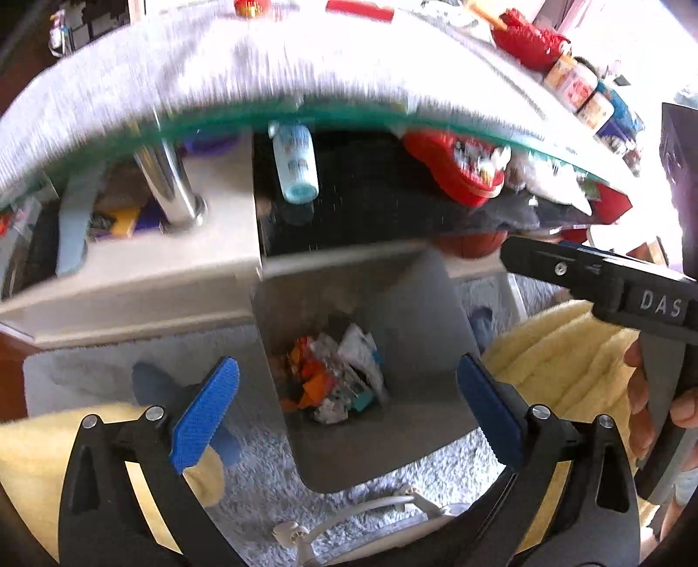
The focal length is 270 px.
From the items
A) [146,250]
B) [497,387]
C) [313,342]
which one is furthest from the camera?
[313,342]

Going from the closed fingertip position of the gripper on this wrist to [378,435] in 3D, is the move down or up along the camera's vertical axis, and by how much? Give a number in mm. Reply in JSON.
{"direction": "down", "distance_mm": 93}

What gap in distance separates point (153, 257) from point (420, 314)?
0.263m

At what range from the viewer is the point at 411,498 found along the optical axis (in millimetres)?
309

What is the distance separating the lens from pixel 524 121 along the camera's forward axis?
0.479 ft

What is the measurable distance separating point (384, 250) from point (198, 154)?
0.830 feet

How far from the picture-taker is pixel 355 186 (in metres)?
0.305

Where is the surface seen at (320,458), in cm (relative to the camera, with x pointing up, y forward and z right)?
(-13.8, 17.4, -2.3)

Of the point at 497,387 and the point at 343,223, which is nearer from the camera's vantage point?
the point at 497,387

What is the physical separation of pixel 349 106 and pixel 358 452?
230 millimetres

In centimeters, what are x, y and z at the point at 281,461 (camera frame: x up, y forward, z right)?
(-28.7, 34.6, -10.8)

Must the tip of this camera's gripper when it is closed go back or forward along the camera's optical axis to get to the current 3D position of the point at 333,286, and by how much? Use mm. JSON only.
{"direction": "forward", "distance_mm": 104}

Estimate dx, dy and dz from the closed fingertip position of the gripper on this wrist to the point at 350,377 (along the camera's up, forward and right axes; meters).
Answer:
(-0.116, 0.269, 0.001)

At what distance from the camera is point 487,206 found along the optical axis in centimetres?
35.5

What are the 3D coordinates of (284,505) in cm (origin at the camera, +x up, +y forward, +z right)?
(-36.8, 31.5, -10.8)

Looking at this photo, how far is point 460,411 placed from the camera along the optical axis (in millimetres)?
213

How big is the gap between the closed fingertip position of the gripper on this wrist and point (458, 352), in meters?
0.153

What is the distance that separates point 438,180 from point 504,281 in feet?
1.229

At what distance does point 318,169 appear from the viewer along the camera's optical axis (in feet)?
0.990

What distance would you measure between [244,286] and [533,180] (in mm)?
450

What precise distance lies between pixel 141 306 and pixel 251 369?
202 mm

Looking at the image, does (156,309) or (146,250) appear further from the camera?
(156,309)

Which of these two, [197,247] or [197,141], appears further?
[197,141]

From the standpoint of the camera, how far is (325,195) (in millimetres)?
289

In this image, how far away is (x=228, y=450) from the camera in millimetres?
313

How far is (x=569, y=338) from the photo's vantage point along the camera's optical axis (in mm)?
250

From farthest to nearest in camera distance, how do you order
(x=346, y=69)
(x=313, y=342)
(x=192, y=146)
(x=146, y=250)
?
1. (x=313, y=342)
2. (x=192, y=146)
3. (x=146, y=250)
4. (x=346, y=69)
